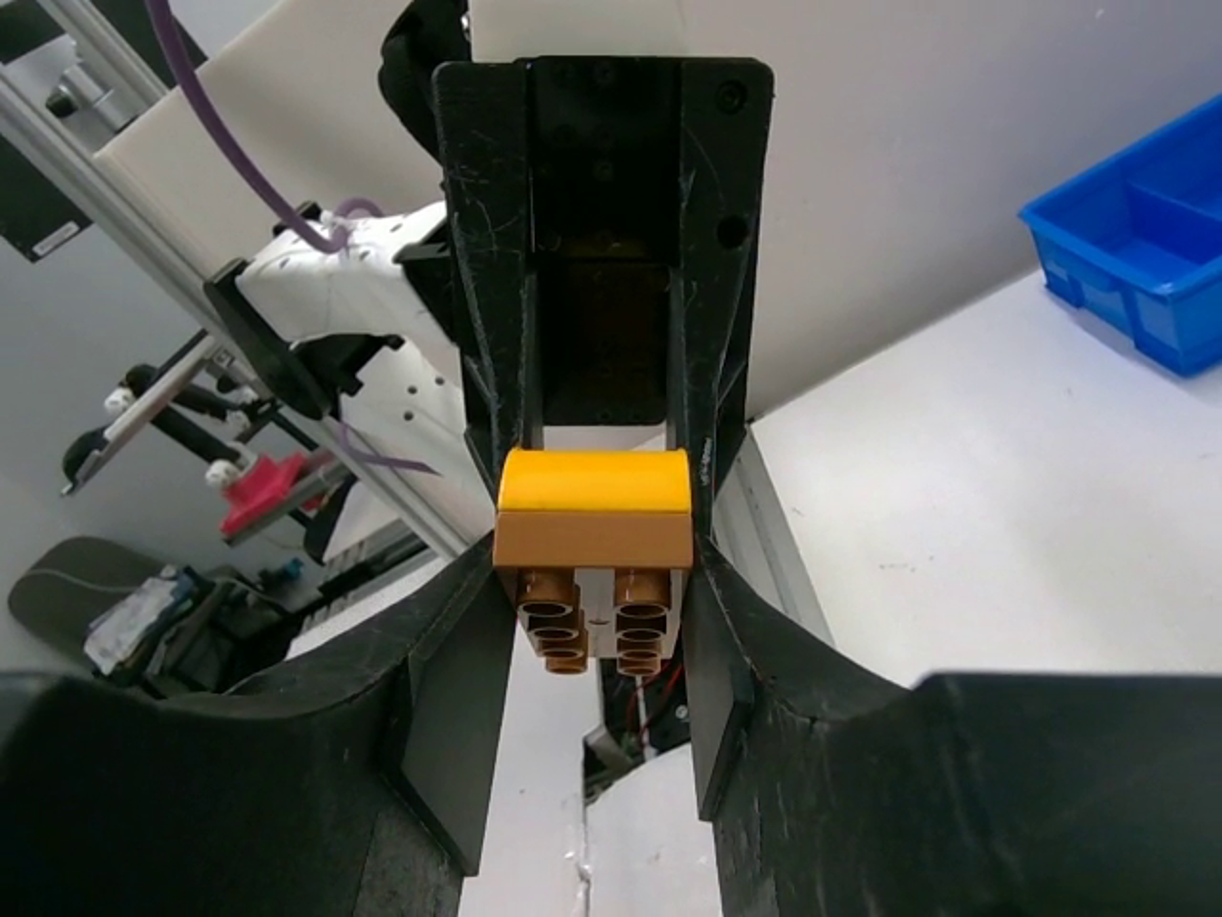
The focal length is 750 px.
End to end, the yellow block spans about 31 mm.
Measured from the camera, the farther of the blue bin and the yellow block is the blue bin.
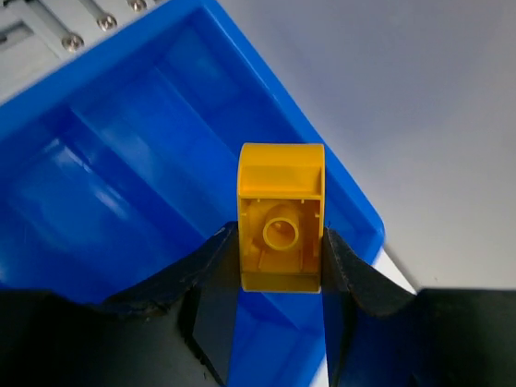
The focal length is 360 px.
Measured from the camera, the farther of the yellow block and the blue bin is the blue bin.
